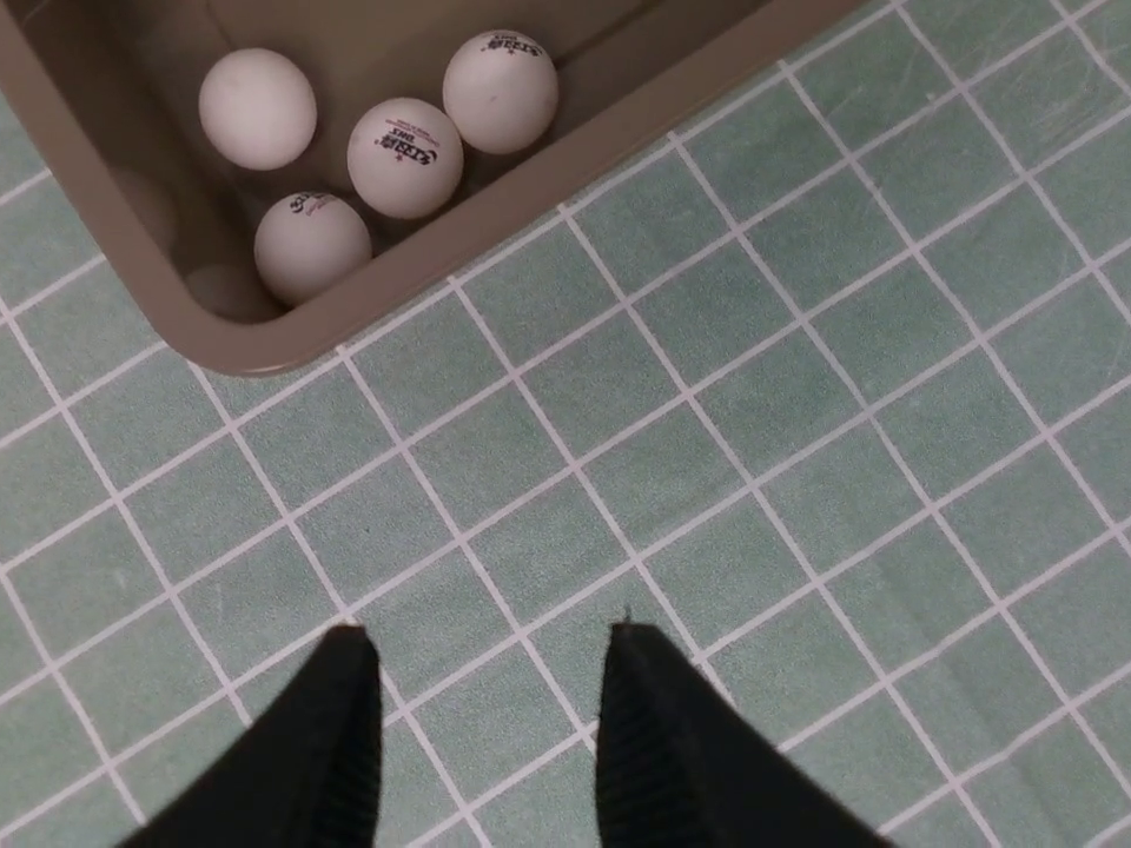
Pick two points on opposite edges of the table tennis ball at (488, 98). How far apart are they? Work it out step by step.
True size ≈ 3.8 cm
Opposite edges: (453, 121), (550, 60)
Size in the image = √((550 − 453)² + (121 − 60)²) = 115 px
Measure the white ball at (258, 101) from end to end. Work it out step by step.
True size ≈ 4.0 cm
Opposite edges: (258, 48), (258, 170)
Size in the image = 170 − 48 = 122 px
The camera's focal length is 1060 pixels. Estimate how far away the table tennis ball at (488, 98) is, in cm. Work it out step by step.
Depth = focal length × true size ÷ size in the image = 1060 × 3.8 ÷ 115 = 35.0 cm
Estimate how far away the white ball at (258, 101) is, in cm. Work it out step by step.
Depth = focal length × true size ÷ size in the image = 1060 × 4.0 ÷ 122 = 34.8 cm
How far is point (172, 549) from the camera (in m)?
0.377
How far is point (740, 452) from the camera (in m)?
0.373
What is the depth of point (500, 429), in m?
0.378
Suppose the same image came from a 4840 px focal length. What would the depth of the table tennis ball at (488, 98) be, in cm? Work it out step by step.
Depth = focal length × true size ÷ size in the image = 4840 × 3.8 ÷ 115 = 159.9 cm
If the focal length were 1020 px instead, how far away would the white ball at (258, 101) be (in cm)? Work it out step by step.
Depth = focal length × true size ÷ size in the image = 1020 × 4.0 ÷ 122 = 33.4 cm
